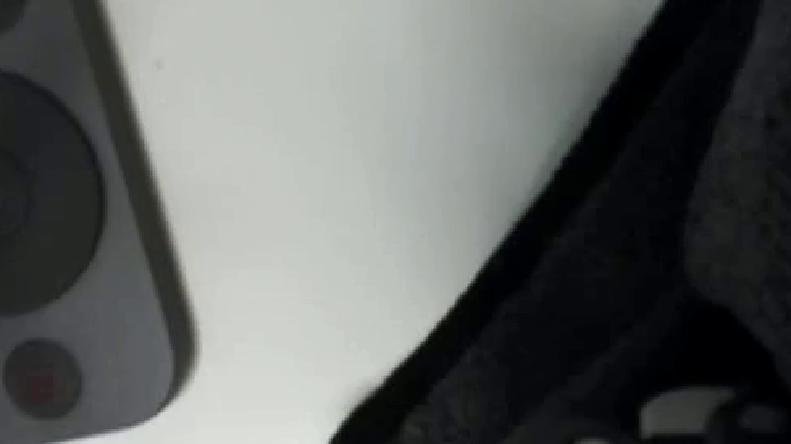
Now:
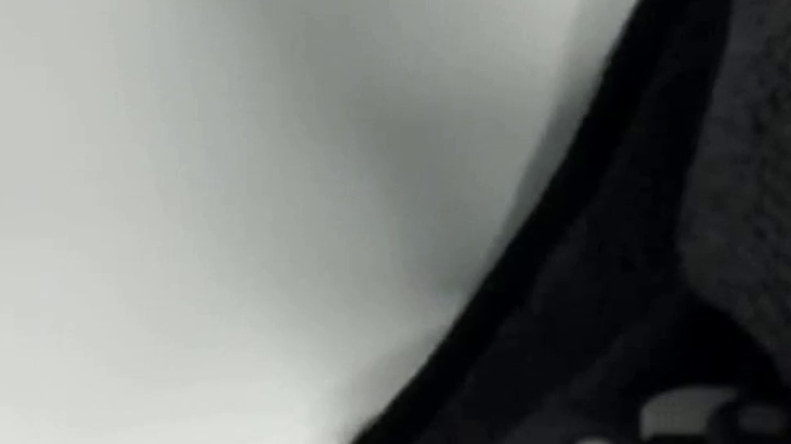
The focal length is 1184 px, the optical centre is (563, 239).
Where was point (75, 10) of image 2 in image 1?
[477, 234]
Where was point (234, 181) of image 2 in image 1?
hidden
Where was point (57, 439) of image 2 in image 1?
out of view
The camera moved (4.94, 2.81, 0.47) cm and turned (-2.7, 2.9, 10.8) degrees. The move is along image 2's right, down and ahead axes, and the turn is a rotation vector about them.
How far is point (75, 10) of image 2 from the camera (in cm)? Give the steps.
Match in image 1: (477, 234)
Lens distortion: small
Corrected for the turn = (477, 234) rotated by (2.7, -2.9, -10.8) degrees = (412, 200)
Shift in x = 412 - 75 = 337 px
Pixels from centre = 412 - 563 = -151 px
Depth = (focal length * move right - pixels from centre * move ahead) / shift = (1184 * 4.94 - (-151) * 0.47) / 337 = (5848.96 - (-70.97)) / 337 = 5919.93 / 337 = 17.6 cm
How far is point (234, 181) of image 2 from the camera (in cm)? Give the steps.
Match in image 1: hidden, so can't triangulate
Estimated depth ≈ 18.0 cm
